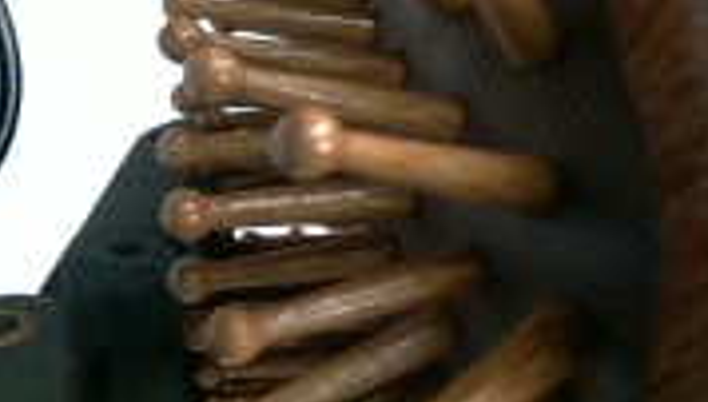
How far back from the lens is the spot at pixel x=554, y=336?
6.5 centimeters.

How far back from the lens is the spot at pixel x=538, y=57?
6.7 centimeters.

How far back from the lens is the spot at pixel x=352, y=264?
8.6 centimeters.

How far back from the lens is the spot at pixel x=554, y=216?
6.8 centimeters.

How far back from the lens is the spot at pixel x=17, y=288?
30.2 centimeters.

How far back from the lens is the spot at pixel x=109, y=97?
35.9 centimeters.

